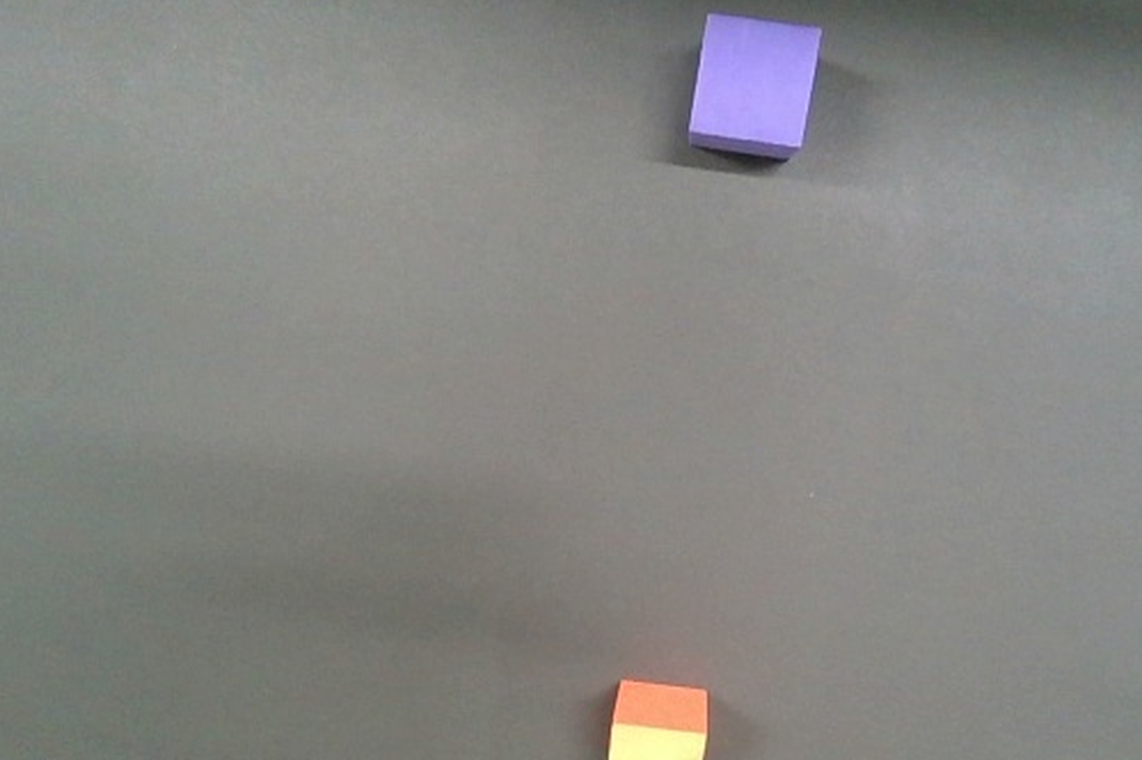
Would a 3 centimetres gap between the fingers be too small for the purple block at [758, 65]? Yes
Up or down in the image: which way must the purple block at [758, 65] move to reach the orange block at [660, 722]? Down
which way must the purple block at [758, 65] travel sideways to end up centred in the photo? Left
